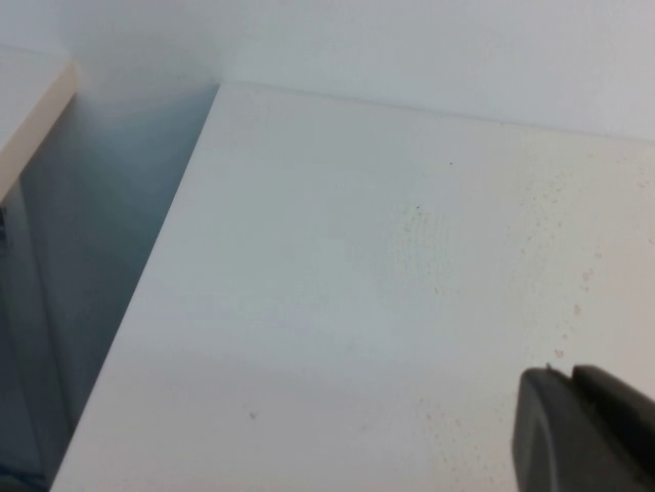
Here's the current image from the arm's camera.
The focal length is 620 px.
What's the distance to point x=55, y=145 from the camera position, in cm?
~64.2cm
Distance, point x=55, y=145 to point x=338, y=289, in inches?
~15.6in
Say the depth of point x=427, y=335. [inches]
~14.9in
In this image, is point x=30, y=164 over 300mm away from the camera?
Yes
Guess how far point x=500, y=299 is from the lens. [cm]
~41.3cm
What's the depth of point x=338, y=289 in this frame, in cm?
~40.0cm
